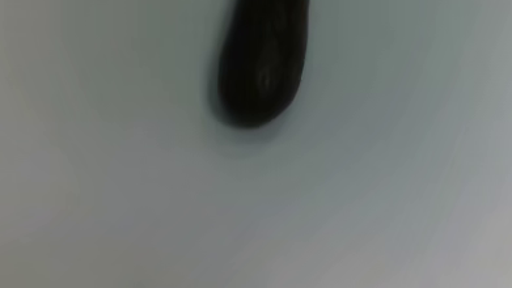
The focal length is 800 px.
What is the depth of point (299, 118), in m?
0.419
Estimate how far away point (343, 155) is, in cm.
40.6
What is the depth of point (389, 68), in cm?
43.5
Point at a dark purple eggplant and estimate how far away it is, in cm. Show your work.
Location: (265, 49)
Edge pixels: (234, 8), (306, 24)
Span in pixels = sqrt((306 - 234)**2 + (24 - 8)**2) = 74 px
True span ~ 3.9 cm
Distance = focal length * true span / span in pixels = 800 * 3.9 / 74 = 42.2 cm
